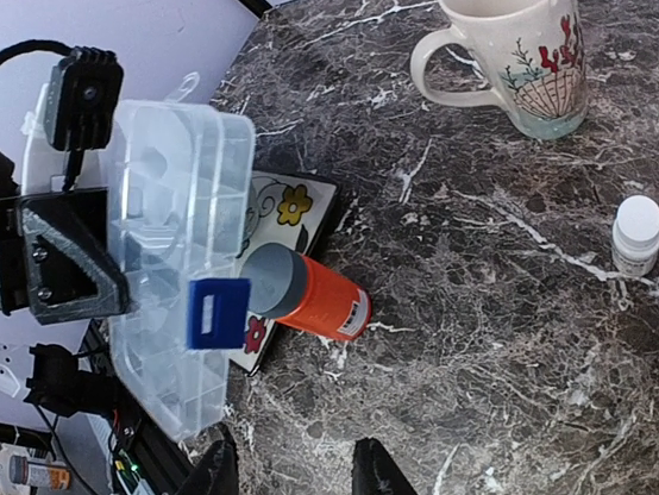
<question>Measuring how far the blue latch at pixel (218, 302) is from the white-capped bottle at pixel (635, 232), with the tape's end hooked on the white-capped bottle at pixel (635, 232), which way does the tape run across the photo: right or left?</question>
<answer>left</answer>
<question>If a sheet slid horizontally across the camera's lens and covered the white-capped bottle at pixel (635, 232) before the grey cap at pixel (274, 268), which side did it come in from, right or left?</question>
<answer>right</answer>
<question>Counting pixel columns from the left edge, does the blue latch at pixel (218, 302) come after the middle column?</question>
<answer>no</answer>
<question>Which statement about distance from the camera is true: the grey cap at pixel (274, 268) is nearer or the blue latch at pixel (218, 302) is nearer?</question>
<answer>the blue latch is nearer</answer>
